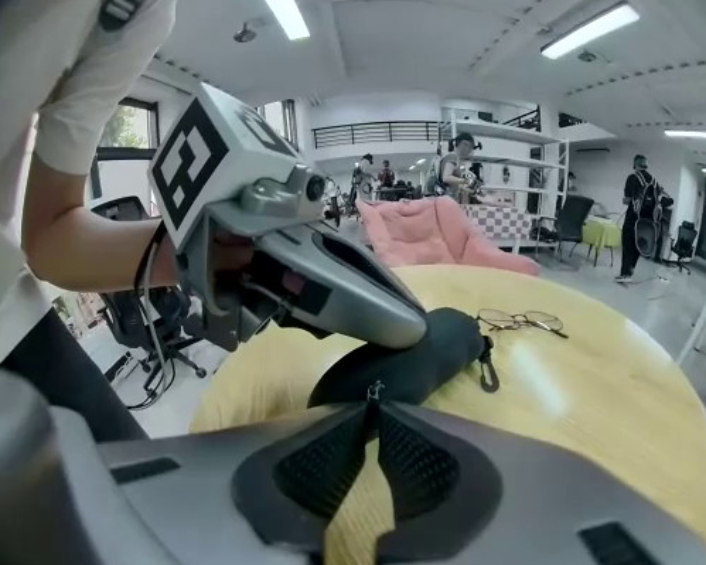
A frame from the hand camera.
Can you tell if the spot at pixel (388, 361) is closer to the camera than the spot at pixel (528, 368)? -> yes
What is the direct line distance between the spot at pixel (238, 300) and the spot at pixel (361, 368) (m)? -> 0.089
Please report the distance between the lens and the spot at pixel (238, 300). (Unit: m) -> 0.131
